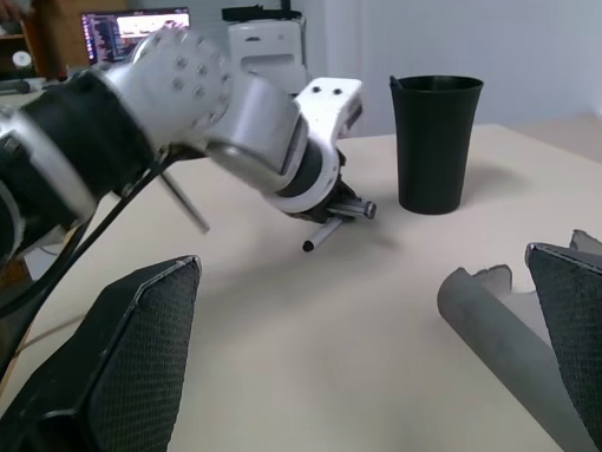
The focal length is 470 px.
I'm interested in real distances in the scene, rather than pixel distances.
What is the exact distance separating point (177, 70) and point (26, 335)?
20.4 centimetres

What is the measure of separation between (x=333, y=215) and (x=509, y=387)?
0.667 ft

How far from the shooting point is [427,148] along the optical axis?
0.408 metres

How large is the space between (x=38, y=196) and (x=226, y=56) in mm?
127

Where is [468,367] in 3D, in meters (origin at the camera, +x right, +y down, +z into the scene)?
(0.095, 0.080, 0.257)

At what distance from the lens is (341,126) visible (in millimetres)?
360

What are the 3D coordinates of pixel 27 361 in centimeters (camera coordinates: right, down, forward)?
(-16.9, 8.4, 29.0)

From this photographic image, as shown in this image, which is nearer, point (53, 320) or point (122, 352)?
point (122, 352)

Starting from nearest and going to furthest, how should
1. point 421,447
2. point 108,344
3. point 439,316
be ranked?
point 108,344
point 421,447
point 439,316

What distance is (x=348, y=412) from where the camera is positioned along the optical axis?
0.235 metres

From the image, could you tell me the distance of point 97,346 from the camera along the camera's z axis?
6.3cm

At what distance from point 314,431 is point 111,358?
18.7 centimetres

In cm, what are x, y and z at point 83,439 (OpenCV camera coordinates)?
(-2.7, 2.6, 5.7)

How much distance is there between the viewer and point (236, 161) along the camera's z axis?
0.924ft

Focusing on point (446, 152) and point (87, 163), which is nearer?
point (87, 163)

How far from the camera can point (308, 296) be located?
13.04 inches

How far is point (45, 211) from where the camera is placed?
8.92 inches

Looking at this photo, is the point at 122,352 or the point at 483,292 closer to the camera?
the point at 122,352

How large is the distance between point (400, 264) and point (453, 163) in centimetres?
12.1

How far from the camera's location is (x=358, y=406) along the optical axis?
0.781 ft

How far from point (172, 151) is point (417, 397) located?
195 millimetres

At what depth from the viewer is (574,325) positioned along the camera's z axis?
0.264 feet

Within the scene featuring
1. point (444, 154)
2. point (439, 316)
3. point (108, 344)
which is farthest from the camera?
point (444, 154)
